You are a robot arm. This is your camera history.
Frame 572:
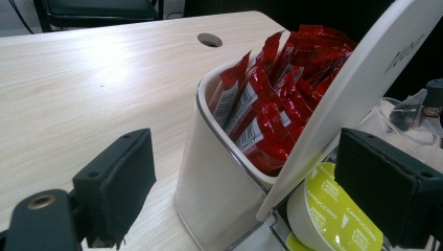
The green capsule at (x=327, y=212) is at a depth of 4.6 inches.
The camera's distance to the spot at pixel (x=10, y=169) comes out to 7.7 inches.
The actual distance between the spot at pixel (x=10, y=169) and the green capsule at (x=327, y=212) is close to 9.9 inches.
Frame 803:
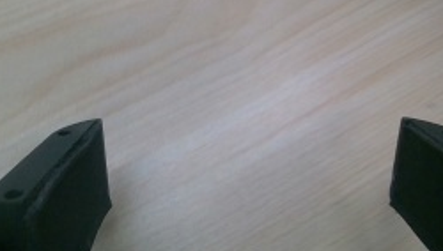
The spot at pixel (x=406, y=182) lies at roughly 3.5 inches from the camera.
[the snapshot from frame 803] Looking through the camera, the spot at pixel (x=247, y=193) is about 4.5 inches away.
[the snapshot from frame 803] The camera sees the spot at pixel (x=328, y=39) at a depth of 5.5 inches.
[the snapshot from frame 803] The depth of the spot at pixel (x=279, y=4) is 5.7 inches.
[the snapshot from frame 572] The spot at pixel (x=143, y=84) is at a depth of 12.1 inches.
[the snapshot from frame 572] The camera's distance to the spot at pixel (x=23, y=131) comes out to 8.6 inches.
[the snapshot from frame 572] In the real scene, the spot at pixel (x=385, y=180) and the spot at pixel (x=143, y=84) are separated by 11.7 inches, point to point.
